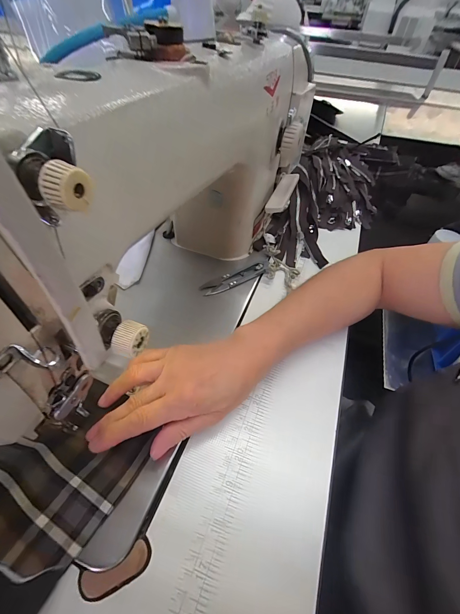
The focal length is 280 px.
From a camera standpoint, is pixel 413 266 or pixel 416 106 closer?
pixel 413 266

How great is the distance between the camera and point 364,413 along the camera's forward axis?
422mm

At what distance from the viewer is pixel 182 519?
8.07 inches

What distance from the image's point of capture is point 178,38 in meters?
0.176

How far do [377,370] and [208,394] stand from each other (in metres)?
0.465

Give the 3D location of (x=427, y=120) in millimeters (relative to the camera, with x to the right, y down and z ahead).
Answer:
(547, -519, 779)

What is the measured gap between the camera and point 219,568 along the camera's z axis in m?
0.188

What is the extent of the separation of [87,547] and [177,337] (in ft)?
0.705

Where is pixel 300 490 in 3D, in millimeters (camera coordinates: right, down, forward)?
(56, 144, 220)

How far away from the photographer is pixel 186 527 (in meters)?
0.202

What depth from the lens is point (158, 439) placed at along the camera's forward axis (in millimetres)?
216

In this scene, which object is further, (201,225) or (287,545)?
(201,225)

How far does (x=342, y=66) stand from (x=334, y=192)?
1.997 ft

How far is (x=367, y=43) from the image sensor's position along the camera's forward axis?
1.100 metres

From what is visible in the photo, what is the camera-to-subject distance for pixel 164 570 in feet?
0.610

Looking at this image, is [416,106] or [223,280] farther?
[416,106]

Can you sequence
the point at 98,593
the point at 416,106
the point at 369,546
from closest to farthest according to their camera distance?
the point at 98,593 < the point at 369,546 < the point at 416,106

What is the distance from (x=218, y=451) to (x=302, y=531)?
3.22 inches

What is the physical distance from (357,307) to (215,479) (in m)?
0.222

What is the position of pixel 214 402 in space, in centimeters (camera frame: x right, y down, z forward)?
(-1.2, 7.6, 22.4)

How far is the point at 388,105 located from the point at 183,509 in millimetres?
1061

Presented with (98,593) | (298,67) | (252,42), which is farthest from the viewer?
(298,67)

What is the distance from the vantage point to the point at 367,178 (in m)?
0.520
